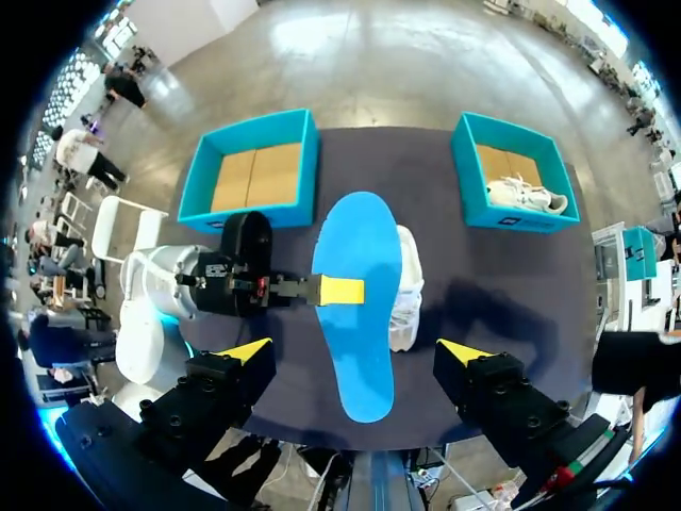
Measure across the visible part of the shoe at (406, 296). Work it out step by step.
Actual span ≈ 25.4 cm
Edge pixels: (402, 350), (411, 235)
Apparent span = √((411 - 402)² + (350 - 235)²) = 115 px
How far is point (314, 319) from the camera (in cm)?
54.5
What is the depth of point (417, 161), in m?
0.592
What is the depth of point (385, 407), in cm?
20.6
